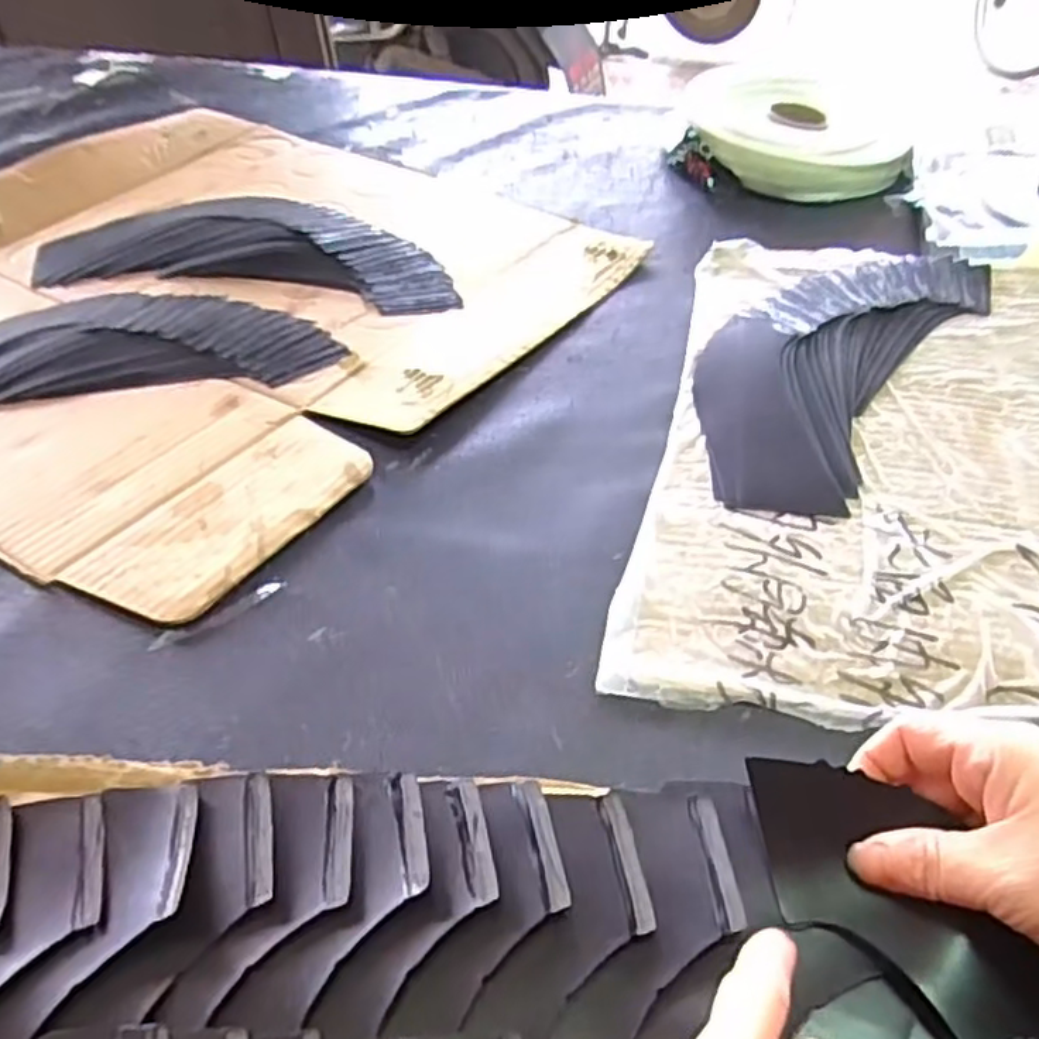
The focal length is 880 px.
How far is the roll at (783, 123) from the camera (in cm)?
70.3
